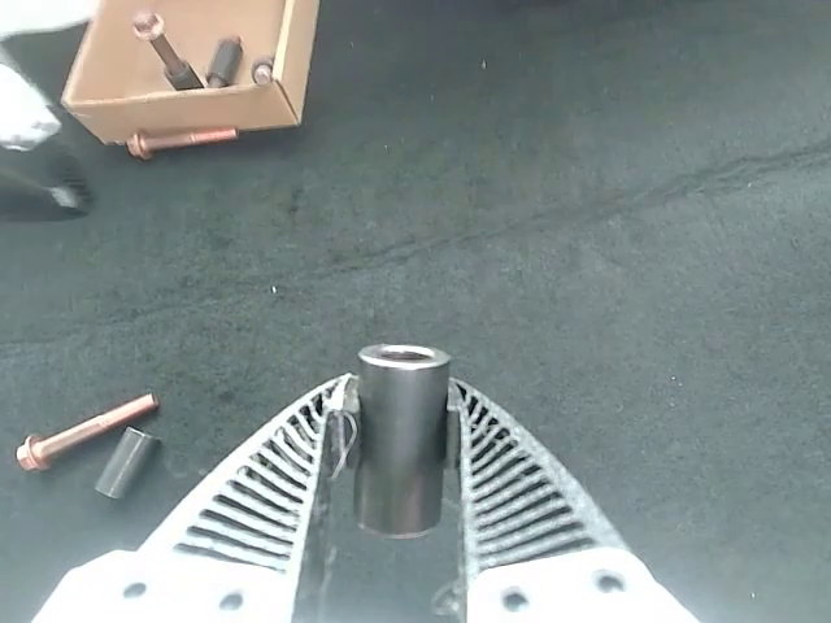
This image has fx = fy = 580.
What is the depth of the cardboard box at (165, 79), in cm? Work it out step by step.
Physical size ≈ 16.2 cm
Edge pixels: (68, 79), (307, 79)
Size in pixels = 307 - 68 = 239 px
Depth = focal length * physical size / size in pixels = 580 * 16.2 / 239 = 39.3 cm
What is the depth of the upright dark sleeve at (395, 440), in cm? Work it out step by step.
Physical size ≈ 2.0 cm
Edge pixels: (358, 440), (448, 442)
Size in pixels = sqrt((448 - 358)^2 + (442 - 440)^2) = 90 px
Depth = focal length * physical size / size in pixels = 580 * 2.0 / 90 = 12.9 cm
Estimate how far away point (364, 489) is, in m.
0.129
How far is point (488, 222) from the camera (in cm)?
34.0
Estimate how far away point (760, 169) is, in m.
0.325
